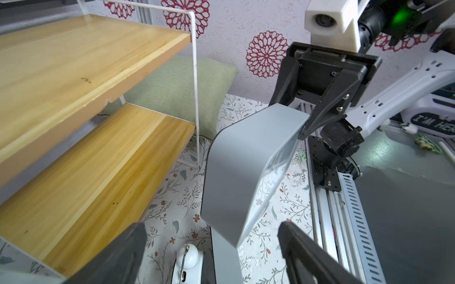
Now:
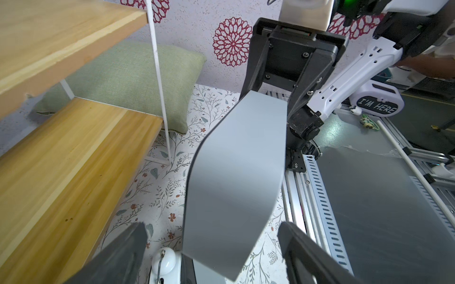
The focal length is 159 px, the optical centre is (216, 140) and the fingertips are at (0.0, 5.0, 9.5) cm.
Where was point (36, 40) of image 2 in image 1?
[113, 60]
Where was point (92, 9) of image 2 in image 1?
[149, 33]
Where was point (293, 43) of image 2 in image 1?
[322, 64]
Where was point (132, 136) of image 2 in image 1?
[168, 139]
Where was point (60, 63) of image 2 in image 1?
[129, 77]
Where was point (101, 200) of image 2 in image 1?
[140, 191]
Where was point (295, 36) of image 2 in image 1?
[324, 58]
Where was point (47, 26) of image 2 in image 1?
[120, 49]
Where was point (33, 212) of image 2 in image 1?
[90, 193]
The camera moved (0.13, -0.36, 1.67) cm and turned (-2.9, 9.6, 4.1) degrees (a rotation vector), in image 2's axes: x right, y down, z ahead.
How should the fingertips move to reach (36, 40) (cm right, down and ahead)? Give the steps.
Match in image 1: (113, 60)
Lens distortion: small, but non-square pixels can throw off triangulation
Depth ≈ 11.8 cm
Right of the camera ≈ -13.4 cm
Down from the camera ≈ -7.0 cm
Offset = (right, down, depth) - fingertips = (-13.4, -7.0, 11.8) - (0.0, 5.0, 9.5) = (-13.4, -12.0, 2.3) cm
Between the fingers? no
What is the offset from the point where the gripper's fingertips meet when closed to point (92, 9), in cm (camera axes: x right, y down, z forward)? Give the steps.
Match in image 1: (149, 33)
Lens distortion: small, but non-square pixels can throw off triangulation
Depth ≈ 17.2 cm
Right of the camera ≈ -13.4 cm
Down from the camera ≈ -13.4 cm
Offset = (right, down, depth) - fingertips = (-13.4, -13.4, 17.2) - (0.0, 5.0, 9.5) = (-13.4, -18.4, 7.7) cm
Between the fingers? no
